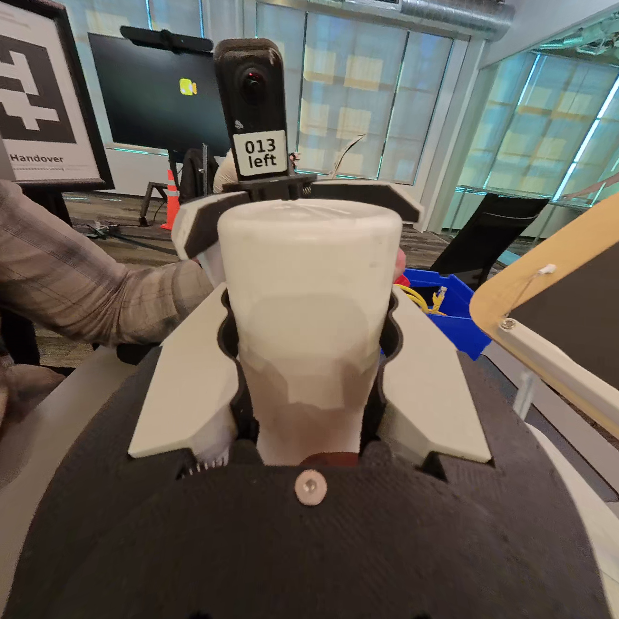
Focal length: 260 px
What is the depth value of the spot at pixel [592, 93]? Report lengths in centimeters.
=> 400.4 cm.
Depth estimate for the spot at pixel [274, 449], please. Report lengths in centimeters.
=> 12.6 cm.
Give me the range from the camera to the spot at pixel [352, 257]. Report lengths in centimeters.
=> 8.2 cm.
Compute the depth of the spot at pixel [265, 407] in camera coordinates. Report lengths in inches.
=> 4.6 in.
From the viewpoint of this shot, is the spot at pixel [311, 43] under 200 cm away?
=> Nope.
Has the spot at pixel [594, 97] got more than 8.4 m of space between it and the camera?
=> Nope.
